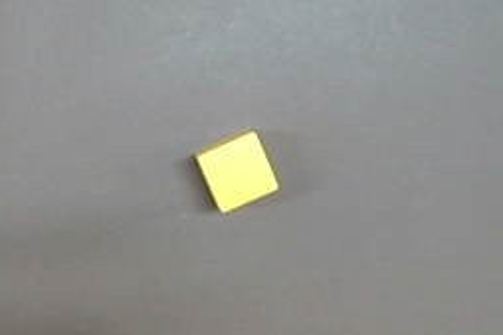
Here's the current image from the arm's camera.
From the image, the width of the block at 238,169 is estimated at 2 inches.
